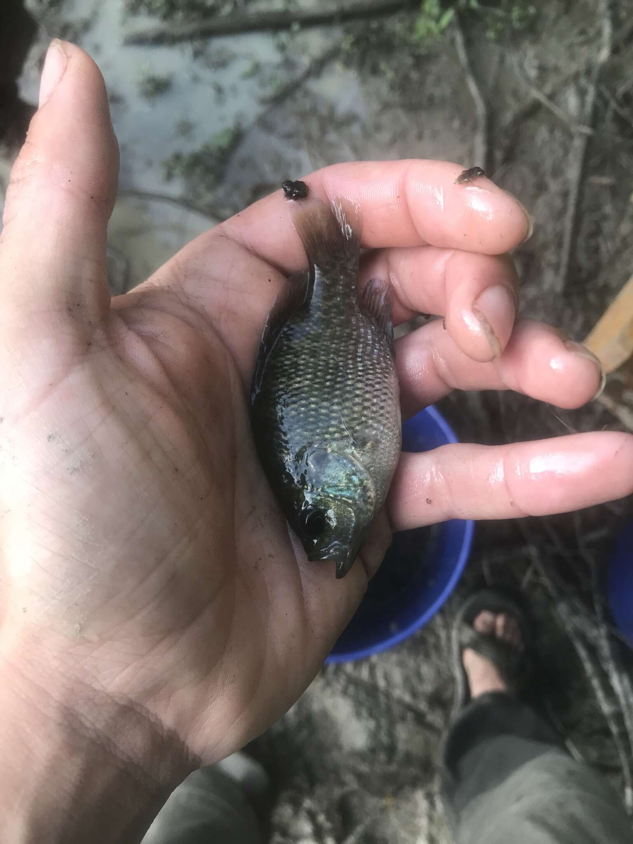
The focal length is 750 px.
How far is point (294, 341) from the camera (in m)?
0.652
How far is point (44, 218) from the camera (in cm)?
52.6
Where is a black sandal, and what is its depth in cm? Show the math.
Location: (489, 645)
Endpoints: (454, 717), (489, 589)
Apparent size = √((489 - 454)² + (717 - 589)²) = 133 px
Actual size ≈ 16.5 cm
Distance = focal length · actual size / apparent size = 750 · 16.5 / 133 = 93.0 cm
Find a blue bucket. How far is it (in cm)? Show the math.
Location: (409, 566)
Endpoints: (381, 650), (450, 427)
Apparent size = √((450 - 381)² + (650 - 427)²) = 233 px
Actual size ≈ 27.2 cm
Distance = focal length · actual size / apparent size = 750 · 27.2 / 233 = 87.6 cm
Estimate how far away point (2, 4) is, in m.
1.090
